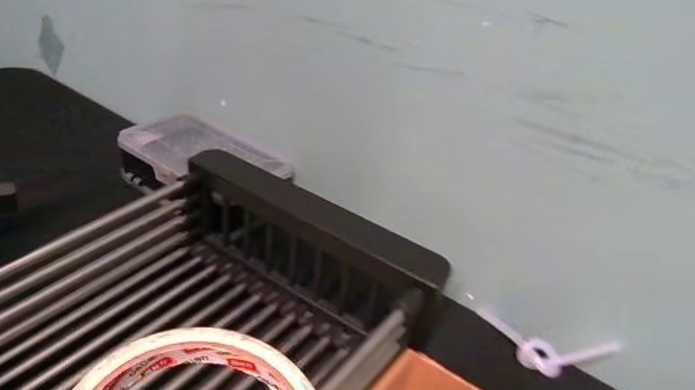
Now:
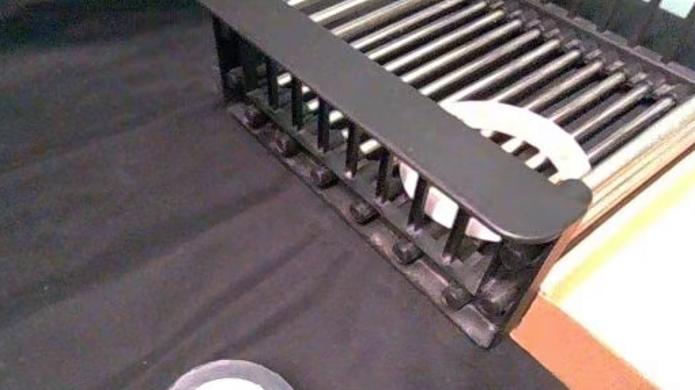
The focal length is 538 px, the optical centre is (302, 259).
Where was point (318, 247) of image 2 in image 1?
out of view
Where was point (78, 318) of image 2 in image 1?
out of view
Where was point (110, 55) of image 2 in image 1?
out of view
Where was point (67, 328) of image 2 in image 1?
out of view
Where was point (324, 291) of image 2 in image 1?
out of view
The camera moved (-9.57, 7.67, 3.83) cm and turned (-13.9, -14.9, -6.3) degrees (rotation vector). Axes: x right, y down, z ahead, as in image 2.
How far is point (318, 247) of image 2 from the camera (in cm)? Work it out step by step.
In image 1: out of view, so can't triangulate
Depth ≈ 26.6 cm
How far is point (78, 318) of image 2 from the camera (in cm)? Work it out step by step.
In image 1: out of view, so can't triangulate
Depth ≈ 24.7 cm
